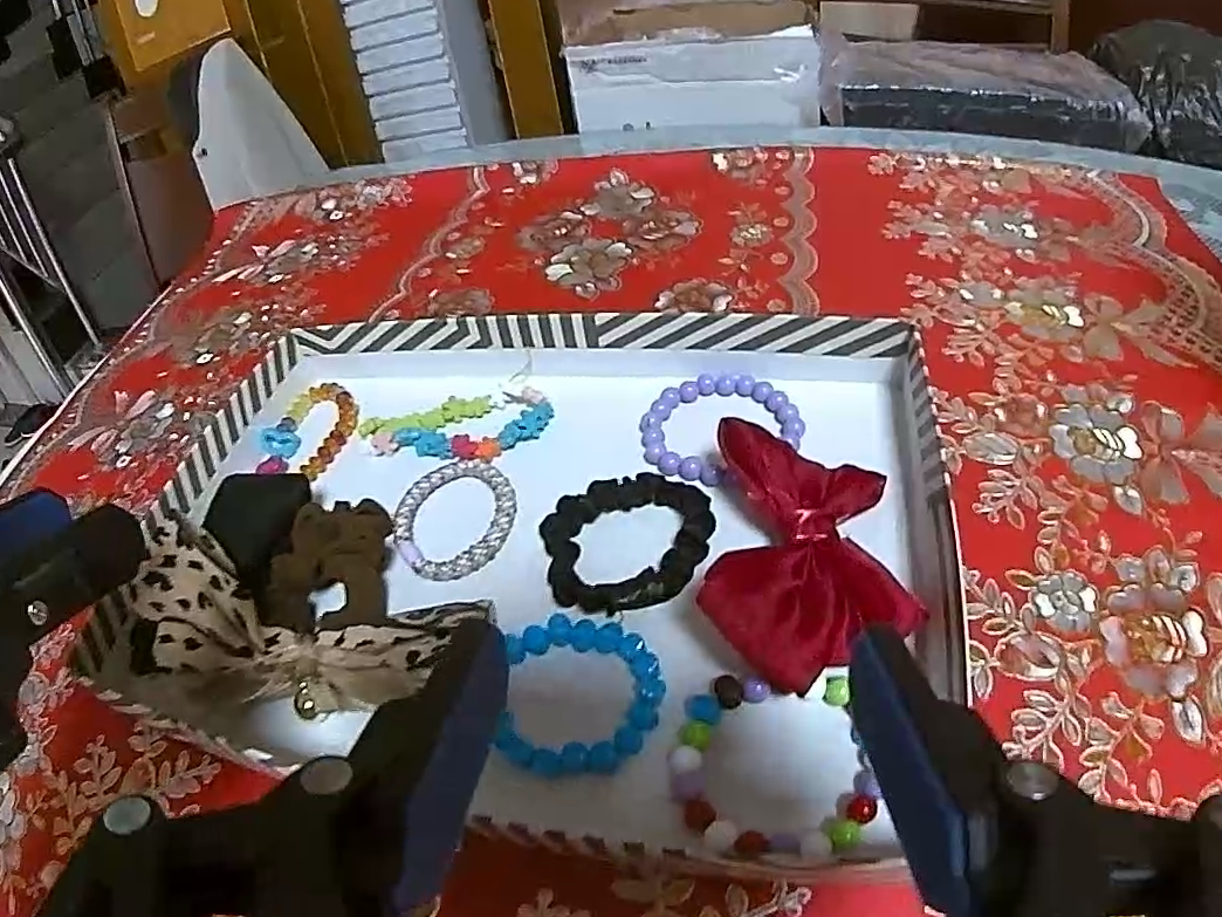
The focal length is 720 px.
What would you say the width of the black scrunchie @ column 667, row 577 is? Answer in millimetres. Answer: 64 millimetres
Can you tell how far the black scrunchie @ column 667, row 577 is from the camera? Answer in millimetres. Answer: Roughly 258 millimetres.
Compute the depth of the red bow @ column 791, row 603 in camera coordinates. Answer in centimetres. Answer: It's 21.5 centimetres away.
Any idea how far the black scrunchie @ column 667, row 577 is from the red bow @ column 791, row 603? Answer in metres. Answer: I get 0.057 metres.
